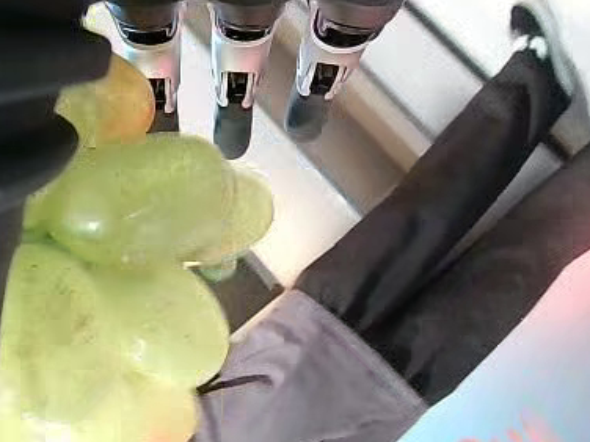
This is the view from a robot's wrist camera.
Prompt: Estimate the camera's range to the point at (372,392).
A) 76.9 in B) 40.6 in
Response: B

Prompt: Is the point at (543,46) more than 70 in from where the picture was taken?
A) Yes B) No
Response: B

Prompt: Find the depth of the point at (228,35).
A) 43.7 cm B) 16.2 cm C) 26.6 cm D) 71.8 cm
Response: B

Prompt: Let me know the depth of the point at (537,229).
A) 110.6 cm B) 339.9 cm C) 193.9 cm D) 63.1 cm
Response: A

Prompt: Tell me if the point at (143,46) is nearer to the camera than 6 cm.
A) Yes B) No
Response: B

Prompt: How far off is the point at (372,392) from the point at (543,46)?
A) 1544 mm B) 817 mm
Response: B

